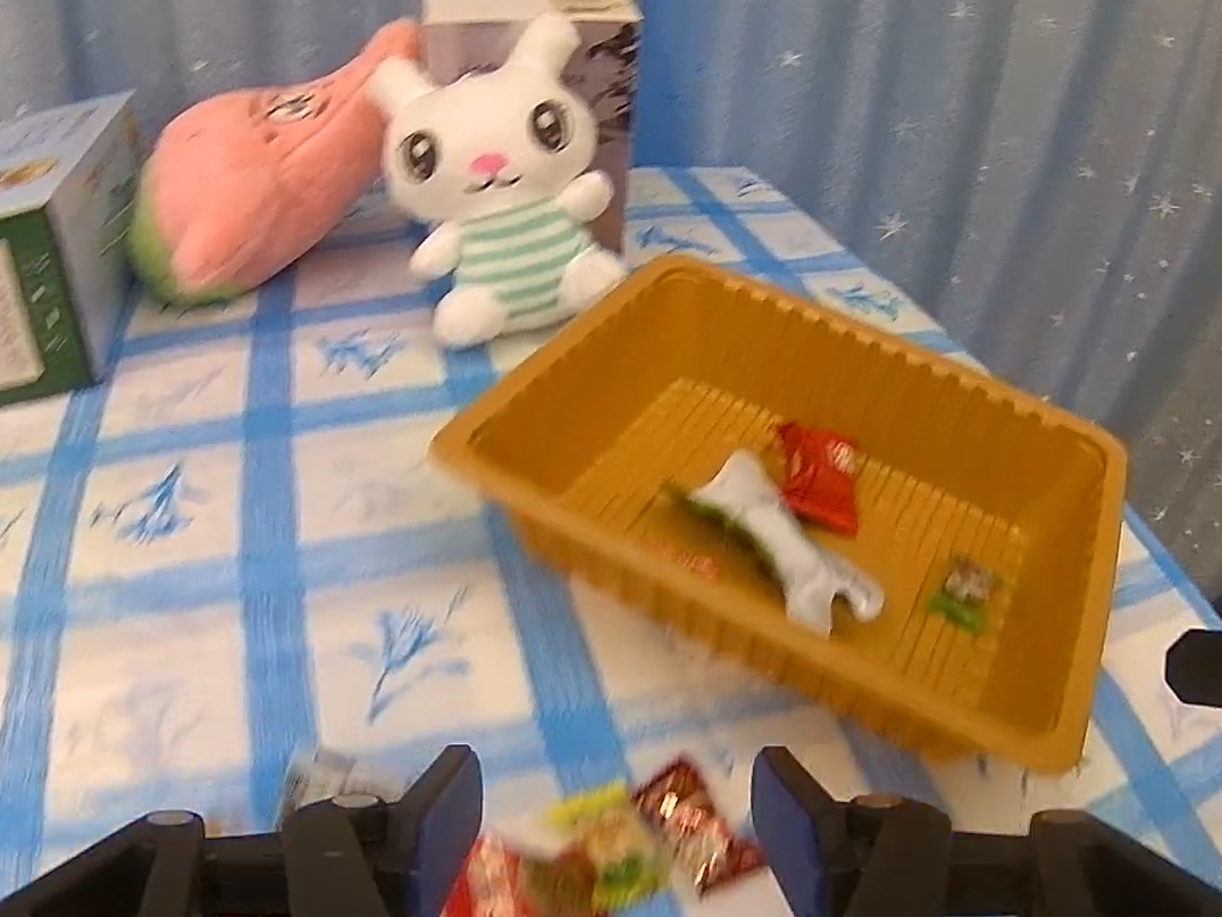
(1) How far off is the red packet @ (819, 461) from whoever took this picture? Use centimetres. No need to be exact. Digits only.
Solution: 40
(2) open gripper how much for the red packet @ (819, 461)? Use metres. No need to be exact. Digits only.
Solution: 0.03
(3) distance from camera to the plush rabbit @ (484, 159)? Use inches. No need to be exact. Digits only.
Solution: 17
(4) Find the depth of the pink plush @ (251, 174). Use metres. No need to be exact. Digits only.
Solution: 0.45
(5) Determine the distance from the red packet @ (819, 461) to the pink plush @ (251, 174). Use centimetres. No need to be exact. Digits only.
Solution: 38
